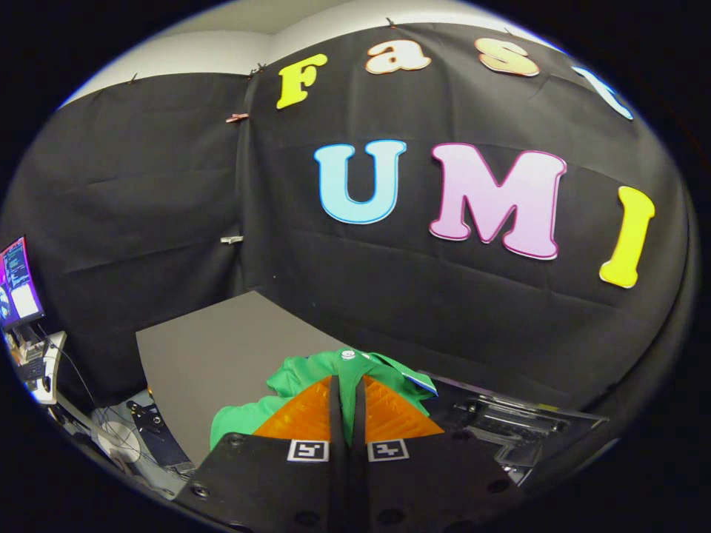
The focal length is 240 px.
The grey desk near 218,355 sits 35.1 cm from the camera.
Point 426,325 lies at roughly 78.2 cm from the camera.
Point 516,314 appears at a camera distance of 59.3 cm.
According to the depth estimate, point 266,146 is 85.2 cm from the camera.
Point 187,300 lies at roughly 87.9 cm from the camera.
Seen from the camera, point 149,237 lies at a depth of 69.4 cm.
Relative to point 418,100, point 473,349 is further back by 19.9 cm.
